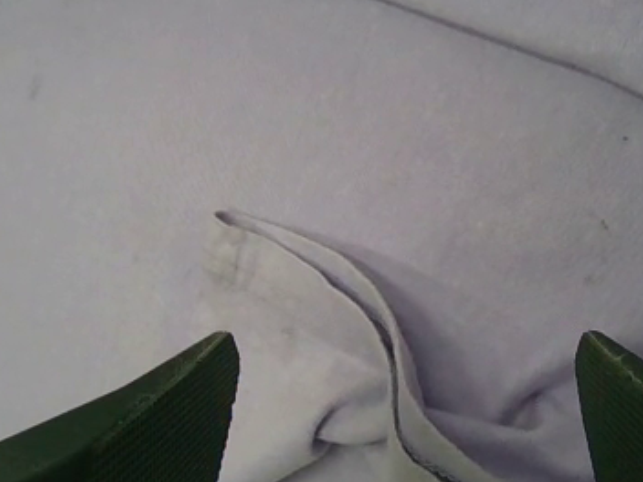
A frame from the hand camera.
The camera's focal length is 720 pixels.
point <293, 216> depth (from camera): 0.240 m
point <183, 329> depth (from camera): 0.267 m
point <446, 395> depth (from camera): 0.201 m
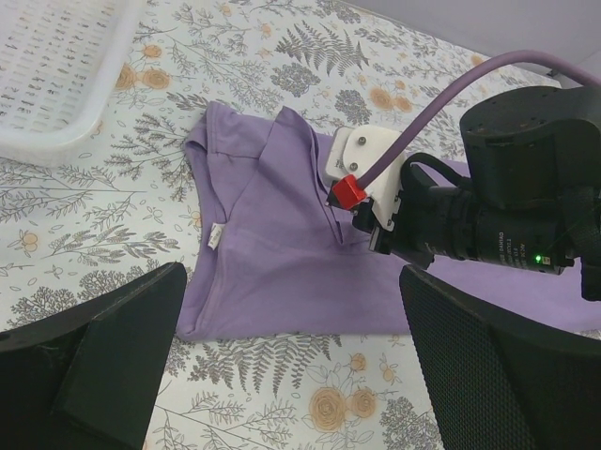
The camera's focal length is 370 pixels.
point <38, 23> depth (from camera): 0.379 m
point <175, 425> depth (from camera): 0.303 m
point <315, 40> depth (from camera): 0.535 m
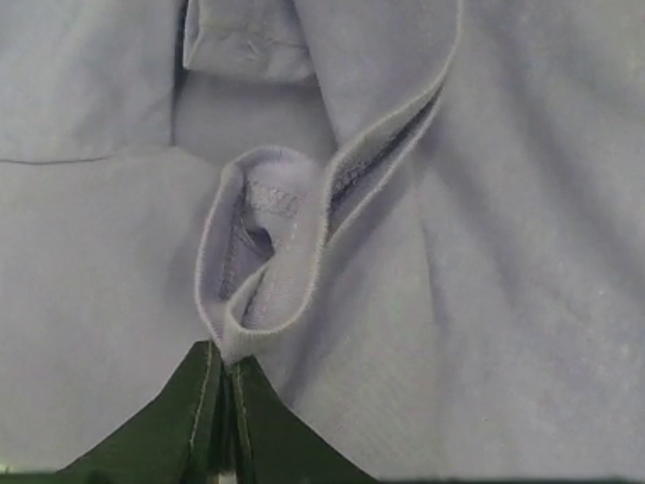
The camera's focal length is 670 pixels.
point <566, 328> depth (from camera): 0.179 m
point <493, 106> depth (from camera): 0.187 m
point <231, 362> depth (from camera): 0.128 m
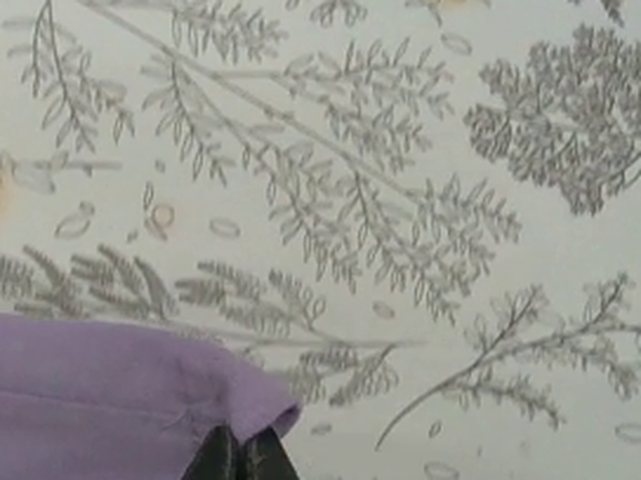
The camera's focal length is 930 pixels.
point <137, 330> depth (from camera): 0.230 m
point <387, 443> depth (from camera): 0.236 m
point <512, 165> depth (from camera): 0.269 m
